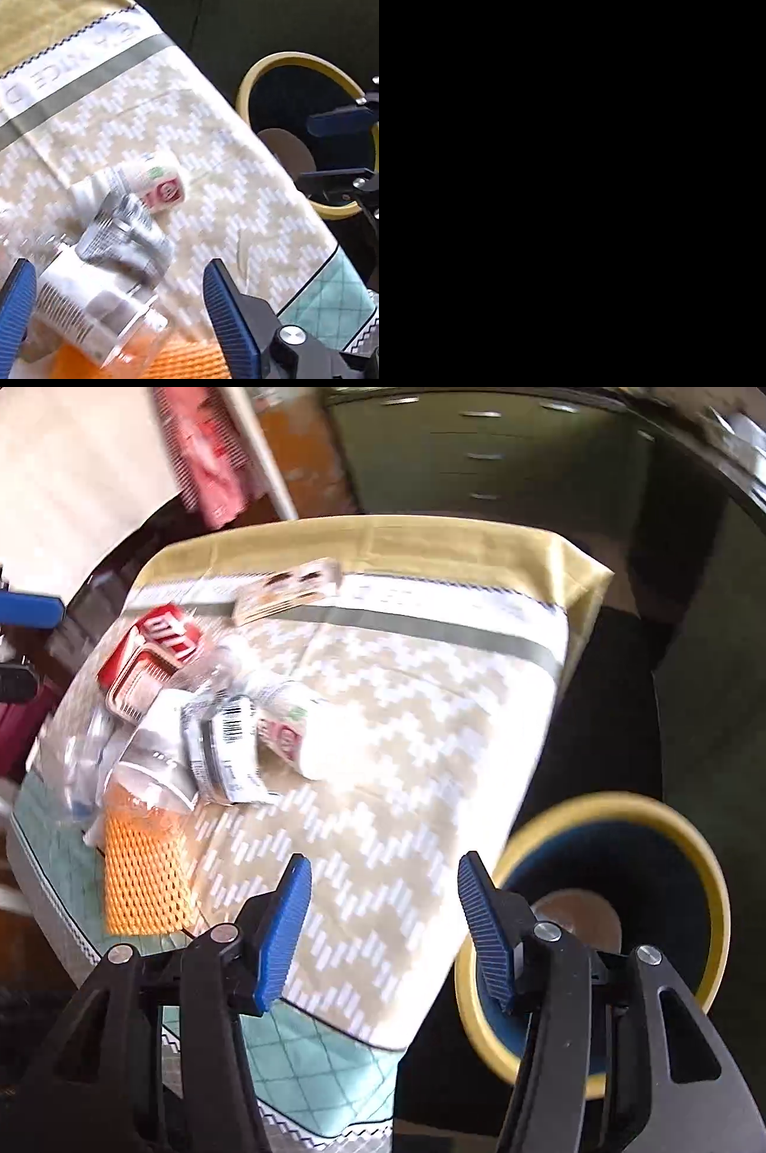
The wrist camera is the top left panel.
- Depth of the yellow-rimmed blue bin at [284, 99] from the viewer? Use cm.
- Somewhere near 51.4 centimeters.
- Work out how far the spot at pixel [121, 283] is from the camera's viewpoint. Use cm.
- Somewhere near 22.3 centimeters.
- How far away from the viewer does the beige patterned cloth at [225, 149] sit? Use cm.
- The beige patterned cloth at [225, 149] sits about 33.6 centimeters away.
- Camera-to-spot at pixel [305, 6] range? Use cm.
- Around 66.9 centimeters.
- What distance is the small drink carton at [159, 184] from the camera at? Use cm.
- It's roughly 26.4 centimeters from the lens.
